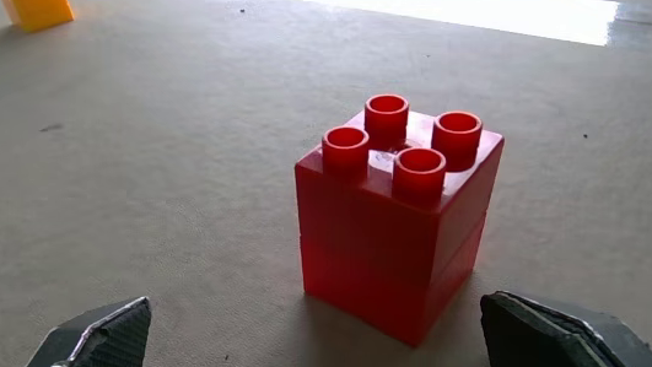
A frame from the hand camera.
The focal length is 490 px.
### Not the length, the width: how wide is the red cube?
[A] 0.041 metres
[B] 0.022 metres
A

